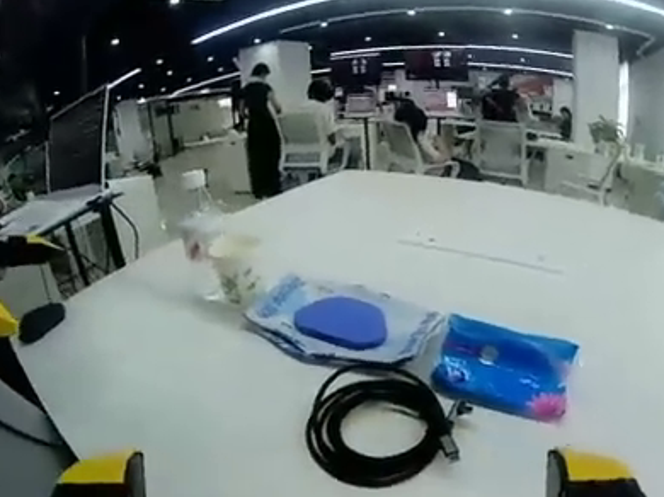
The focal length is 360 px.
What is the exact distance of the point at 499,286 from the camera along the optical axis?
1.521ft

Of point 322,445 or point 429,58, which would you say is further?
point 429,58

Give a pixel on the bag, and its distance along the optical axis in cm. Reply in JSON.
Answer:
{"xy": [341, 322], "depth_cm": 38.7}

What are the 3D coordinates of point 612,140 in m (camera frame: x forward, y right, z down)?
(2.575, 2.642, -1.169)

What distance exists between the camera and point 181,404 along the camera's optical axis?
0.299 meters

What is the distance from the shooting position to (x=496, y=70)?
504.6cm

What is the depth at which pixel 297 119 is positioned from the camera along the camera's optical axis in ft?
9.810

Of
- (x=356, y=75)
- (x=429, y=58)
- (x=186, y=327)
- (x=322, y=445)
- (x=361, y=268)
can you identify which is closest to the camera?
(x=322, y=445)

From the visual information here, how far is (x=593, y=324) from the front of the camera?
36.0cm

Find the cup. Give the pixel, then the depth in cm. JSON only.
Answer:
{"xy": [235, 264], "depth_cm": 42.3}

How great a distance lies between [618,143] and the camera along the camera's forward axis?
2.487 meters

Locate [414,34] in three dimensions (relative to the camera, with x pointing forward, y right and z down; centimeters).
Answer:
(522.7, 133.3, -369.1)

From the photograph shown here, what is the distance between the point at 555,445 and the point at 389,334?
0.672ft

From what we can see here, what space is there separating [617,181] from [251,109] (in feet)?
11.750

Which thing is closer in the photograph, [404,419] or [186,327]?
[404,419]

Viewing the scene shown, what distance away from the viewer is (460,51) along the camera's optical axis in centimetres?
275.1

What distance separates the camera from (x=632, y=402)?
23.4 centimetres

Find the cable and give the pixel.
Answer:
(380, 426)

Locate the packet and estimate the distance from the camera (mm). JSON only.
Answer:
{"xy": [511, 365], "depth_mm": 289}

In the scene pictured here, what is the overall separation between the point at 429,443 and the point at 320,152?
303.5cm

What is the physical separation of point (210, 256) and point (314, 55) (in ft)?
20.756

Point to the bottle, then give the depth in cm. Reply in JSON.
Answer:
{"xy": [198, 225], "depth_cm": 44.5}
